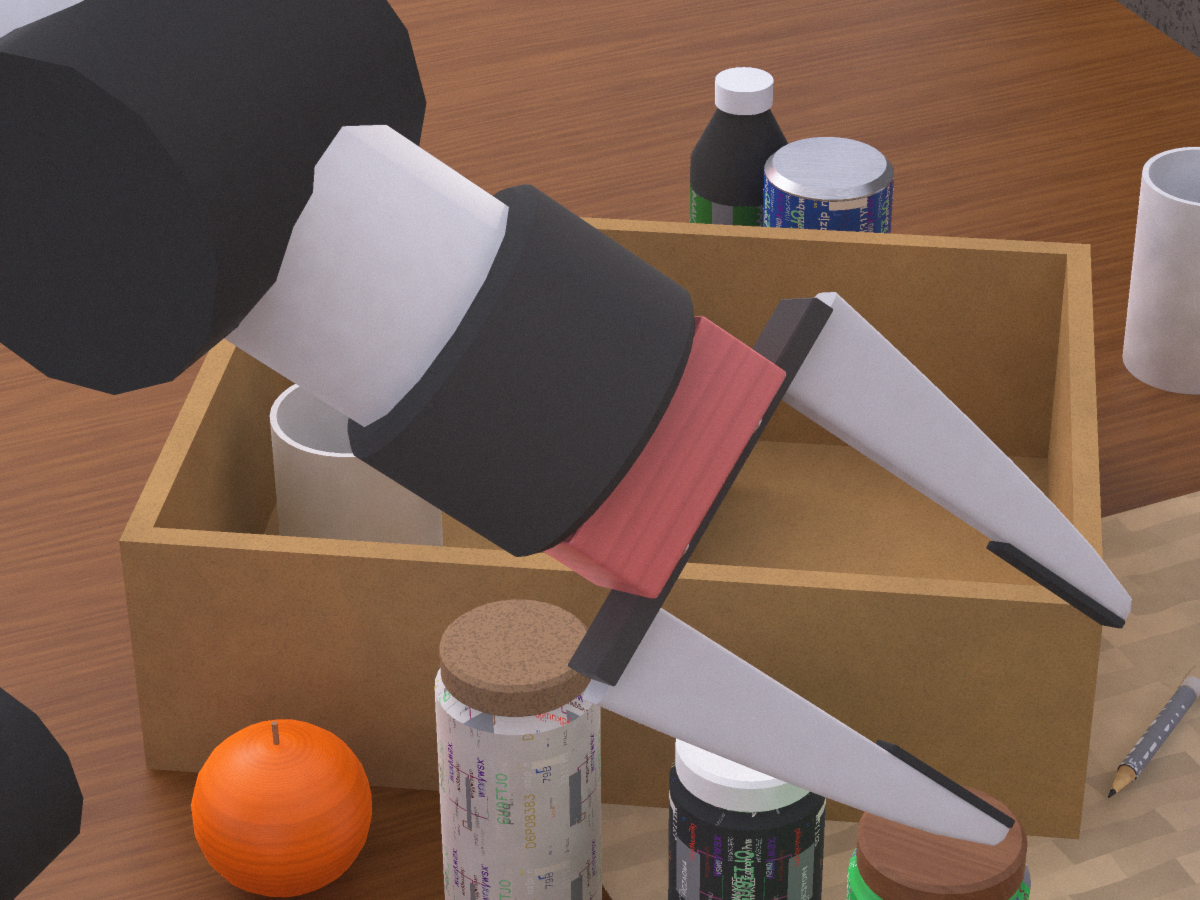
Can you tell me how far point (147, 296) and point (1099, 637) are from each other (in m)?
0.613

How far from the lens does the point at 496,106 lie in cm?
177.5

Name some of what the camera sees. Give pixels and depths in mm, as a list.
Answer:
- pen [1156, 734]: 1228 mm

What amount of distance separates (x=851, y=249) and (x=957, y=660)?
0.296 meters

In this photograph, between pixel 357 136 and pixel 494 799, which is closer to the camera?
pixel 357 136

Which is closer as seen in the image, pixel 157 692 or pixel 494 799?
pixel 494 799

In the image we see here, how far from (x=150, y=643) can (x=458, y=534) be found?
22.1 cm

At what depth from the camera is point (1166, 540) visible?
136.7 centimetres

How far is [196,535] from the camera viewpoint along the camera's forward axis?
1.165 meters

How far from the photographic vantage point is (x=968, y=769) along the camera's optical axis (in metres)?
1.171

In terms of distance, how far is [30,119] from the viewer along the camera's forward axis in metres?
0.590

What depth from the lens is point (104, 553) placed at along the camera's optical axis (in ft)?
4.481

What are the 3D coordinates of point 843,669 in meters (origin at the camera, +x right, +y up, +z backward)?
(0.099, -0.089, -1.151)

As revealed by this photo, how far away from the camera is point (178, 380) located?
1.500m

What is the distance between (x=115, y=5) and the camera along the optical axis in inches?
23.75

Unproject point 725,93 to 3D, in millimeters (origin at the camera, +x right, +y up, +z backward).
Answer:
(65, 183, -1456)

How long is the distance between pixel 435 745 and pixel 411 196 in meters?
0.603

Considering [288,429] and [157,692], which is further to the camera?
[288,429]
